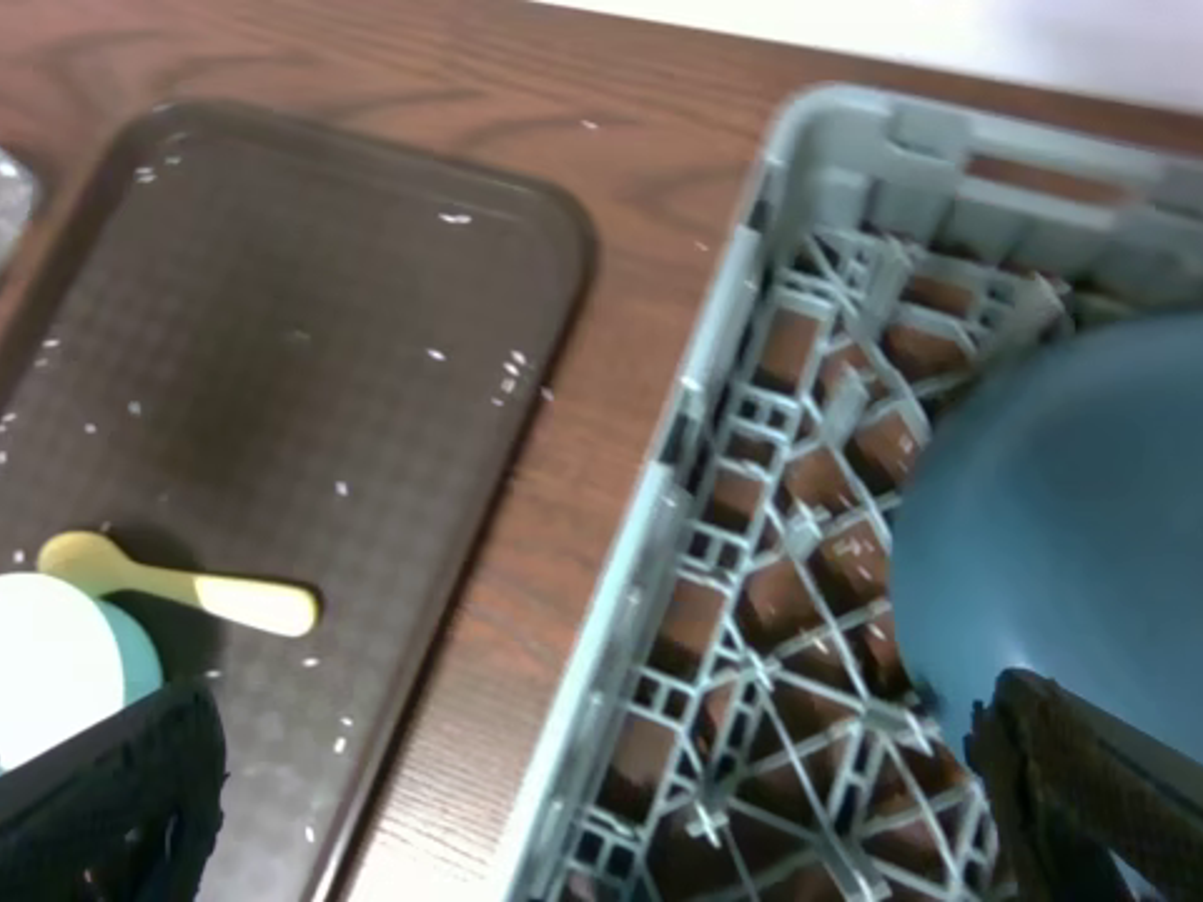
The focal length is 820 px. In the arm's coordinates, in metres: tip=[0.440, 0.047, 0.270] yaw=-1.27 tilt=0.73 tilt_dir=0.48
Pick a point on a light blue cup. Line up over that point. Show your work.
Light blue cup: pixel (33, 652)
Where the gripper would land: (685, 706)
Offset right in the image ~ -0.317 m
Offset up in the image ~ 0.021 m
Image right, in the arm's axes = (cos(yaw), sin(yaw)) = (cos(-1.27), sin(-1.27)) = (0.296, -0.955)
Image up, in the arm's axes = (-sin(yaw), cos(yaw)) = (0.955, 0.296)
Move = offset right * image right + offset up * image up = -0.317 * (0.296, -0.955) + 0.021 * (0.955, 0.296) = (-0.074, 0.309) m
New position = tip + move = (0.440, 0.047) + (-0.074, 0.309) = (0.366, 0.356) m
Distance to move = sqrt((-0.074)**2 + 0.309**2) = 0.318 m
Lined up before the move (within 0.02 m)? 0.318 >= 0.02, so no
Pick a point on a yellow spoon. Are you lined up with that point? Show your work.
Yellow spoon: pixel (83, 559)
Where the gripper would land: (685, 706)
Offset right in the image ~ -0.305 m
Offset up in the image ~ 0.067 m
Image right, in the arm's axes = (cos(yaw), sin(yaw)) = (cos(-1.27), sin(-1.27)) = (0.296, -0.955)
Image up, in the arm's axes = (-sin(yaw), cos(yaw)) = (0.955, 0.296)
Move = offset right * image right + offset up * image up = -0.305 * (0.296, -0.955) + 0.067 * (0.955, 0.296) = (-0.026, 0.311) m
New position = tip + move = (0.440, 0.047) + (-0.026, 0.311) = (0.414, 0.358) m
Distance to move = sqrt((-0.026)**2 + 0.311**2) = 0.312 m
Lined up (within 0.02 m)? 0.312 >= 0.02, so no
